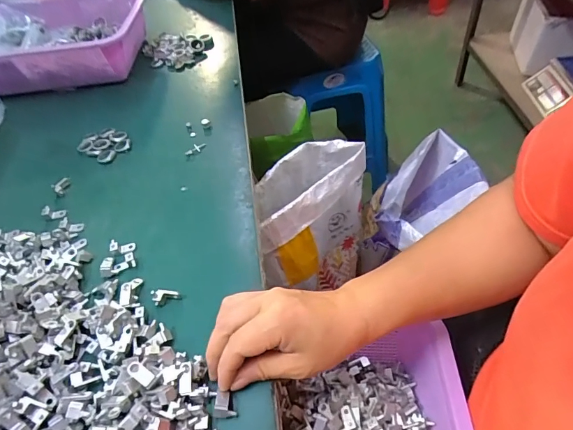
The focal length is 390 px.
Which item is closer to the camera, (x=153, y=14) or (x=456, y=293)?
(x=456, y=293)

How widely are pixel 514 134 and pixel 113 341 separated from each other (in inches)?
60.27

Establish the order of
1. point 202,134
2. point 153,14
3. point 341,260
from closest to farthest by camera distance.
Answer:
point 202,134 < point 341,260 < point 153,14

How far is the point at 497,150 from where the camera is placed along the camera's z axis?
4.656 feet

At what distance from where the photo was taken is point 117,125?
54.7 centimetres

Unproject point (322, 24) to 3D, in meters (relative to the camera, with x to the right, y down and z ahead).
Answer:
(0.081, -0.434, 0.889)

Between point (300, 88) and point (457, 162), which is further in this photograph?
point (300, 88)

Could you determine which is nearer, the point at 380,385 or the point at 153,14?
the point at 380,385

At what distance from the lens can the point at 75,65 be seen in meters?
0.602

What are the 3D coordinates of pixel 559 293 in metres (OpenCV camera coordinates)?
(0.149, 0.043, 0.214)

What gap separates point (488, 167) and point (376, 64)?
2.180 feet

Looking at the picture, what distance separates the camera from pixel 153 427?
10.52 inches

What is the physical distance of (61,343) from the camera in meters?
0.325

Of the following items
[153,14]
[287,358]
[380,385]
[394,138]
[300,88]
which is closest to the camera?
[287,358]

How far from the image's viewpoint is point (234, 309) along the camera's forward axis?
0.996 ft

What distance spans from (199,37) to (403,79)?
0.976 meters

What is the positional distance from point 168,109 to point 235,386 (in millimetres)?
398

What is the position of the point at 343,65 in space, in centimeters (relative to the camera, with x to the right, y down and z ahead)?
(14.6, -38.1, 99.9)

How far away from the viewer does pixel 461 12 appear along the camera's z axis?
150.0 cm

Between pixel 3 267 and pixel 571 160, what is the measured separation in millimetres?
474

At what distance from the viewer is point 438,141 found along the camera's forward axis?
2.515ft

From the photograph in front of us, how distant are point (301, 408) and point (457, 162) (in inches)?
21.54

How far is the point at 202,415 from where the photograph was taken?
0.286 m
